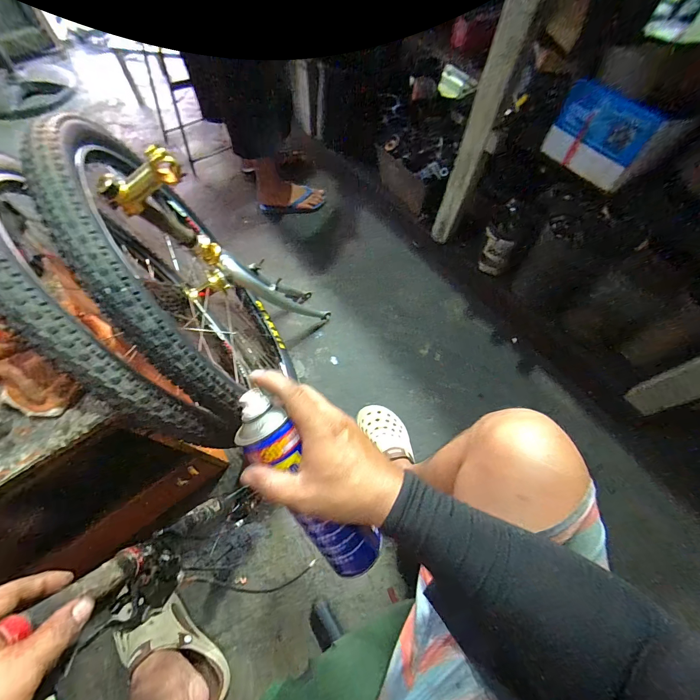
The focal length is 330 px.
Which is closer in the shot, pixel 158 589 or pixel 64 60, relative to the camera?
pixel 158 589

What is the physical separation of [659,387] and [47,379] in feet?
3.773

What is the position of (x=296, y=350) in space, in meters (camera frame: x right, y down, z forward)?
(-0.162, 0.002, 1.008)

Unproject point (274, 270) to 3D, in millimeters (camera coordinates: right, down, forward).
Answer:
(-252, -266, 1115)

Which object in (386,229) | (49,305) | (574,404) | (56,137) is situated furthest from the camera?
(386,229)

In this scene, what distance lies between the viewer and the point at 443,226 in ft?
3.432

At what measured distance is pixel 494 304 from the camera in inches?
41.21

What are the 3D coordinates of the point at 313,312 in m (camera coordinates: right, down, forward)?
(-0.105, -0.109, 0.968)

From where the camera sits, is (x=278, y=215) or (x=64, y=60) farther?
(x=64, y=60)

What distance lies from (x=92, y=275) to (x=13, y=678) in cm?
34.8

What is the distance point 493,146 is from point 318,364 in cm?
71.7

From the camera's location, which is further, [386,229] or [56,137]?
[386,229]

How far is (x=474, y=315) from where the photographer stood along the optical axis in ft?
3.538

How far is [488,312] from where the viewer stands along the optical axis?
3.500ft

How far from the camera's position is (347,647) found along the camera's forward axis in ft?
1.534

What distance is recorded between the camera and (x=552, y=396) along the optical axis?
952mm

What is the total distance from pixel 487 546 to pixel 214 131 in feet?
5.816

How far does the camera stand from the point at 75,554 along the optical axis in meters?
0.655

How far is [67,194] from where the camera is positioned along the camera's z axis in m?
0.391

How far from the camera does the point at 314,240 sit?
116.8 centimetres

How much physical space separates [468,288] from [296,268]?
22.86 inches

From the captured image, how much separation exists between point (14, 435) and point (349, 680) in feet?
1.788

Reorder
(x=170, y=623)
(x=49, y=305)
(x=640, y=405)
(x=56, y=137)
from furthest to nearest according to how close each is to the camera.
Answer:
(x=640, y=405) → (x=170, y=623) → (x=56, y=137) → (x=49, y=305)
